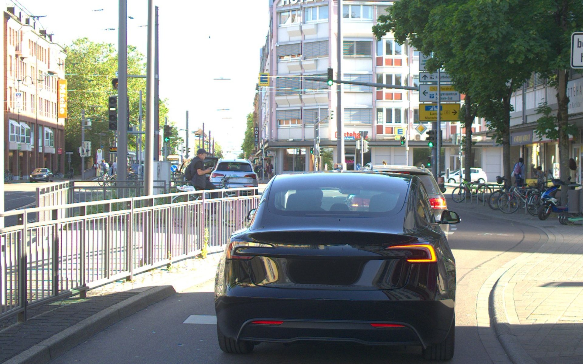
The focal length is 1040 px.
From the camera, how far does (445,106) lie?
161 feet

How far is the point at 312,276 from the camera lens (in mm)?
7261

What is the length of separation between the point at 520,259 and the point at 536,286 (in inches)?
140

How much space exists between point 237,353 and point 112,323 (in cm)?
177

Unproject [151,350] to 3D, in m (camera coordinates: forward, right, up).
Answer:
(8.50, -1.13, -1.40)

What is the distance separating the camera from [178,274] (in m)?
12.8

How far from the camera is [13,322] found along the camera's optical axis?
8.50 m

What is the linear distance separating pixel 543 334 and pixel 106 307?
411 cm

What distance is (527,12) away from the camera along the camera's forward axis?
33.1 metres

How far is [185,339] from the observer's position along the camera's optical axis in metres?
8.94

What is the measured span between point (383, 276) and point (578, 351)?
7.21ft

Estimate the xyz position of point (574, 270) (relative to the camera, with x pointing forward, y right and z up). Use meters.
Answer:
(14.85, 4.06, -1.30)

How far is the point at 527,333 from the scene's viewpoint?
30.6ft

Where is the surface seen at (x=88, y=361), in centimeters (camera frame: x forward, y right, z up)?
(788, -152, -138)

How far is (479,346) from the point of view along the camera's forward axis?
29.0 ft

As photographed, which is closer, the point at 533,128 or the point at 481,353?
the point at 481,353

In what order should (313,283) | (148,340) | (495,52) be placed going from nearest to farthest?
1. (313,283)
2. (148,340)
3. (495,52)

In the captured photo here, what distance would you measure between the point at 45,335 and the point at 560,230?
17.8 metres

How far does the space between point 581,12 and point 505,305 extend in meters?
20.6

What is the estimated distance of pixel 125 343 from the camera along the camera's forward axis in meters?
8.69

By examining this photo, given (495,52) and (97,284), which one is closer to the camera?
(97,284)

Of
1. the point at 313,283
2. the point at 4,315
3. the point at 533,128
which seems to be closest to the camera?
the point at 313,283

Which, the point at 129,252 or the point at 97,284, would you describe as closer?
the point at 97,284
